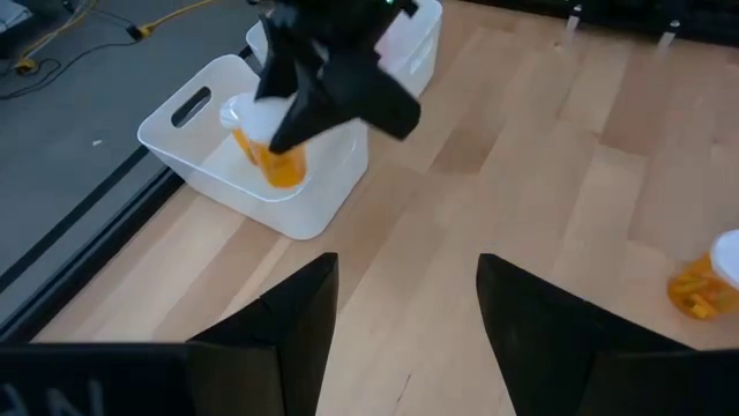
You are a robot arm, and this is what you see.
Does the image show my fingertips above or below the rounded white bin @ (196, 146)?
below
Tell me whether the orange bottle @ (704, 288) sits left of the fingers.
no
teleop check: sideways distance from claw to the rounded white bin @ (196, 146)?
left 20.6 cm
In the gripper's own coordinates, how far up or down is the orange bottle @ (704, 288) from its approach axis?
down 8.6 cm
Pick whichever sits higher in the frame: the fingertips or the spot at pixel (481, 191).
the spot at pixel (481, 191)
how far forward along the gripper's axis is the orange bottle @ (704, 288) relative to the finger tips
13.3 cm
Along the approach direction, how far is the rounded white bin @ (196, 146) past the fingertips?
31.4 cm
